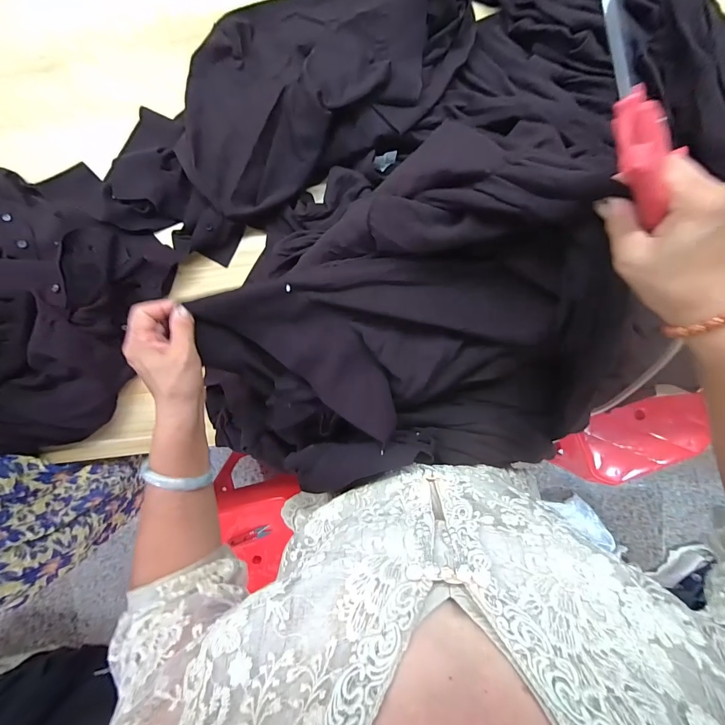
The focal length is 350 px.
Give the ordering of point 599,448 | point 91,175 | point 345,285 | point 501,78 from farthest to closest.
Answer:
point 599,448, point 91,175, point 501,78, point 345,285

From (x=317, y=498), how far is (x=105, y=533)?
0.448 metres

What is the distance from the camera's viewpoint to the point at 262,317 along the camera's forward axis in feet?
1.240

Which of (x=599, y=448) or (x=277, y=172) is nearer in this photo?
(x=277, y=172)

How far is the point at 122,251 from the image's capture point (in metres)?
0.532

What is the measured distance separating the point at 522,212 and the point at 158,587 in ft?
1.530

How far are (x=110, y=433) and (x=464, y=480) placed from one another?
0.615 meters

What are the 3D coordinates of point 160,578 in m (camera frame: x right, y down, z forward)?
(-0.192, 0.205, 0.329)

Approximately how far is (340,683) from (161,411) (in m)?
0.266

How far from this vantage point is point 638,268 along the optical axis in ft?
0.847

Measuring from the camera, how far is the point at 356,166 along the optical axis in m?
0.525

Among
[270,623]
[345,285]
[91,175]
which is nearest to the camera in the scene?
[270,623]

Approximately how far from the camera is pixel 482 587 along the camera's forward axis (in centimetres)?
22.4

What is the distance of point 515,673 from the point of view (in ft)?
0.620

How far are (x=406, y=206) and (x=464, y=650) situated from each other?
13.31 inches

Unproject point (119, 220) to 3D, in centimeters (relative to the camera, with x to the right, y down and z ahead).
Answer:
(-38.6, -22.6, 54.8)

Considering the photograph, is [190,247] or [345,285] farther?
[190,247]

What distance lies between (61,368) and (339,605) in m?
0.562

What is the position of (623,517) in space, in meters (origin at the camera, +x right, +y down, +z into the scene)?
(0.975, 0.580, 1.291)

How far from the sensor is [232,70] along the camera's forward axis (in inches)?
20.06

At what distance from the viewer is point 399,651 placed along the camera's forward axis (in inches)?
7.97

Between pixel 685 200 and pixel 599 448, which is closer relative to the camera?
pixel 685 200

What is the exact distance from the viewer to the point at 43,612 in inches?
51.24
